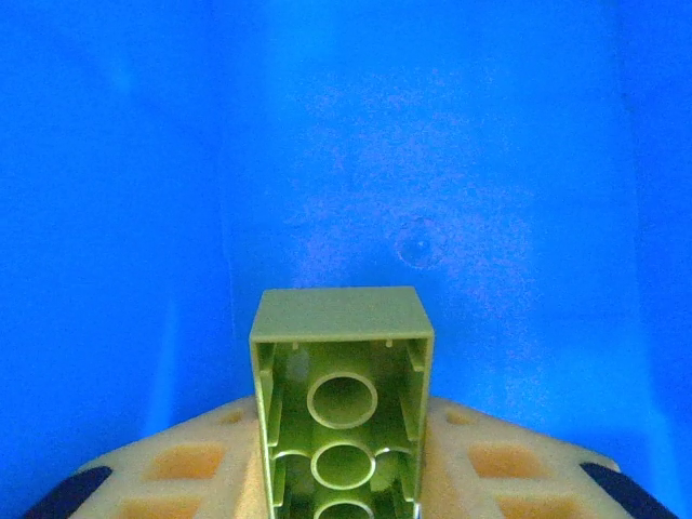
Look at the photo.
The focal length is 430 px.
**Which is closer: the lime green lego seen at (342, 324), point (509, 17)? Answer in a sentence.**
Checking the lime green lego seen at (342, 324) against point (509, 17), the one with less depth is the lime green lego seen at (342, 324).

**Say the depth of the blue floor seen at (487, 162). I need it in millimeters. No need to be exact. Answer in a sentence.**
The camera's distance to the blue floor seen at (487, 162) comes out to 131 mm.

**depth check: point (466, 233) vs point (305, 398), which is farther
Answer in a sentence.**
Between point (466, 233) and point (305, 398), the one lying at greater depth is point (466, 233).

